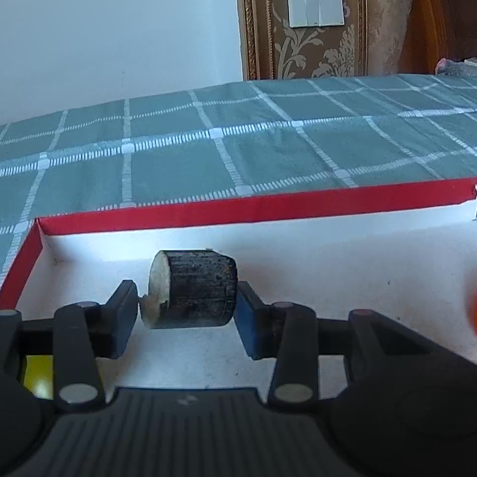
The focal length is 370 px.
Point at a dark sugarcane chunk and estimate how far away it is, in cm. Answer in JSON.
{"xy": [193, 286], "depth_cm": 13.4}
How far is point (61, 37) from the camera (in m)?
0.626
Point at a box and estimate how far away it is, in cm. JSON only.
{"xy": [411, 253], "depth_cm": 19.9}
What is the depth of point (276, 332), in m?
0.098
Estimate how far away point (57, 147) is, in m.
0.392
